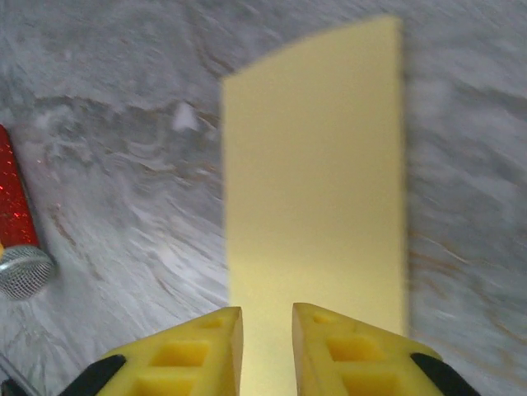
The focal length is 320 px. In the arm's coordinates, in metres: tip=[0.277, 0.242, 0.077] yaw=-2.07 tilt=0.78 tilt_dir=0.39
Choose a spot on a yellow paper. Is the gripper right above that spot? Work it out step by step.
Yellow paper: at (314, 144)
Where the gripper would land: (350, 280)
Gap right in the image ≈ -0.016 m
Gap up in the image ≈ 0.060 m
Image right, in the arm's axes = (cos(yaw), sin(yaw)) = (cos(-2.07), sin(-2.07)) = (-0.479, -0.878)
Image up, in the arm's axes = (-sin(yaw), cos(yaw)) = (0.878, -0.479)
Move = gap right × image right + gap up × image up = -0.016 × (-0.479, -0.878) + 0.060 × (0.878, -0.479) = (0.060, -0.015) m
New position = tip + move = (0.277, 0.242) + (0.060, -0.015) = (0.337, 0.227) m
Length of the move = √(0.060² + (-0.015)²) = 0.062 m
Lined up (within 0.02 m)? 0.062 ≥ 0.02, so no
